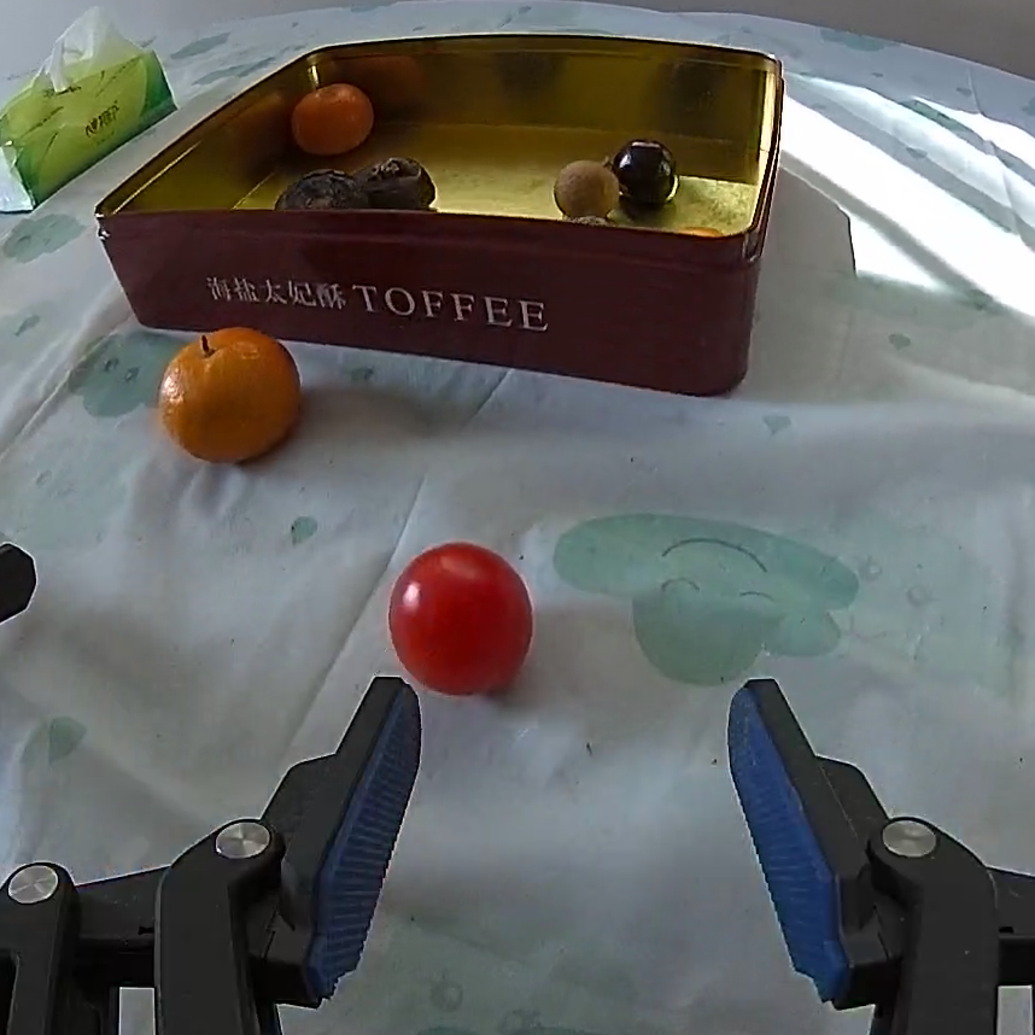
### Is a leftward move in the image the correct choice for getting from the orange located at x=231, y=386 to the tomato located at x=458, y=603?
No

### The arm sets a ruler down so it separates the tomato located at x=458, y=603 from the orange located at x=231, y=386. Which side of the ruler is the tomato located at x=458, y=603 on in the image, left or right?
Right

